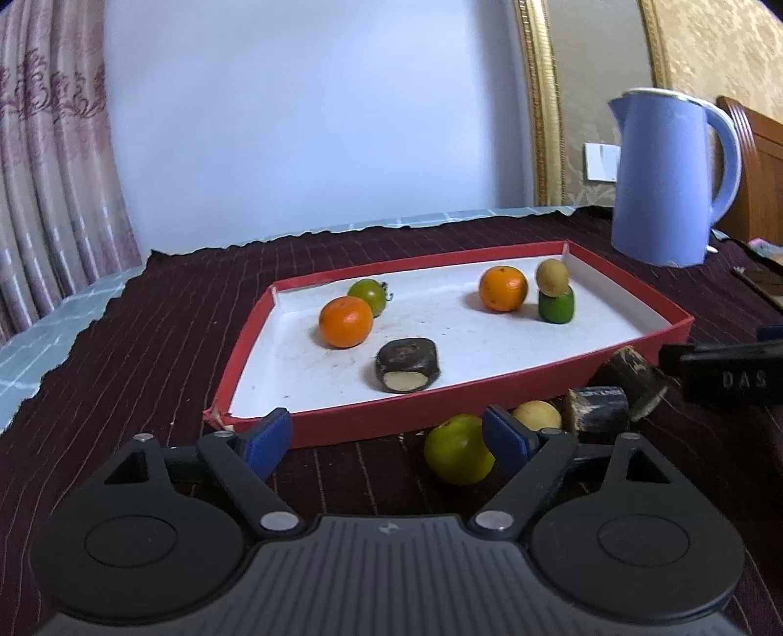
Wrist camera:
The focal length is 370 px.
If the blue kettle is dragged toward the orange near (346, 316), which side of the blue kettle trails, right or left?
Answer:
right
Going sideways from the left border of the picture to the orange near (346, 316), would the path cross the blue kettle's horizontal position?
Answer:
no
To hold on to the yellowish round fruit near (537, 414) for as long as possible while panning, which way should the camera go, left or right?
Answer:
right
Advising a photographer using on-camera flash on two matching objects: which risks being underexposed, the green fruit near (458, 456) or the blue kettle?
Answer:
the blue kettle
From the point of view of a person staring straight into this camera, is the yellowish round fruit near (537, 414) toward their right or left?
Answer:
left
